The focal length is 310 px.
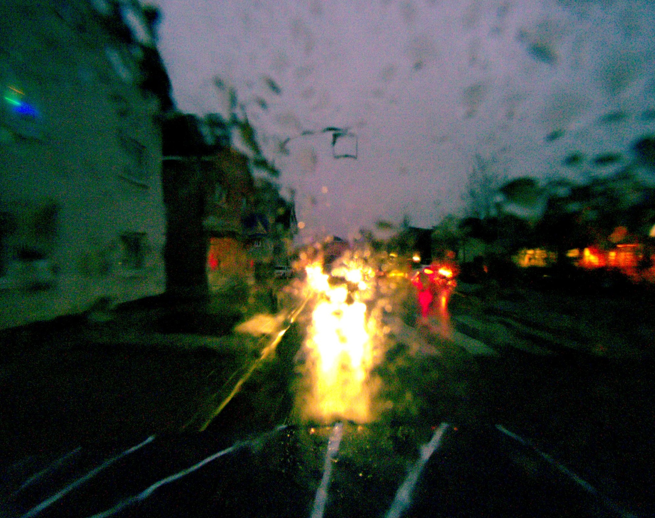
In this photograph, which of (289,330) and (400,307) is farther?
(400,307)

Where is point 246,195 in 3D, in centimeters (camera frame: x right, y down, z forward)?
(-548, -437, 2200)

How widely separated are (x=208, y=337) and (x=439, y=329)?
5.62m

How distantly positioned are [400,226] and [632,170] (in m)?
21.6

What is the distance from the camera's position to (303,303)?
13.4 m

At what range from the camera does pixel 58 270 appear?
21.8ft

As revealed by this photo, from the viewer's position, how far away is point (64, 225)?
6846 mm

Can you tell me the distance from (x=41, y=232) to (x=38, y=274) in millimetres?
823

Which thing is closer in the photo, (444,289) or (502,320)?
(502,320)

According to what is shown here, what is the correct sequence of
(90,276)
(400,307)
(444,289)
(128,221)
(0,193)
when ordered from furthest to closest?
(444,289) > (400,307) > (128,221) > (90,276) > (0,193)

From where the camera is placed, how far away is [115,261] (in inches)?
335

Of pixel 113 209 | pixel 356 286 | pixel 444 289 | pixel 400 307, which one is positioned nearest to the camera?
pixel 113 209

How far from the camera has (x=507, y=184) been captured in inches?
513

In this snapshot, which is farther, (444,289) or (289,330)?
(444,289)

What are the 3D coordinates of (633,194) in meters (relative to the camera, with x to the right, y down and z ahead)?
(27.75, -5.79, 27.28)

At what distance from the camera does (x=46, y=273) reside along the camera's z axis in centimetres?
639

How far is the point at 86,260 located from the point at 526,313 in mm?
12410

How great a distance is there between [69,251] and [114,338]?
2.13 m

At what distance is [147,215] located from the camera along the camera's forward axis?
403 inches

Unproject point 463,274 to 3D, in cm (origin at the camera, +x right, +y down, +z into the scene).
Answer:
(1245, 146, 2798)

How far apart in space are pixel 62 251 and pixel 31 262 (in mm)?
535

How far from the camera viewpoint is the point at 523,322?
878 cm

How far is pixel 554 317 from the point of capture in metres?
9.02
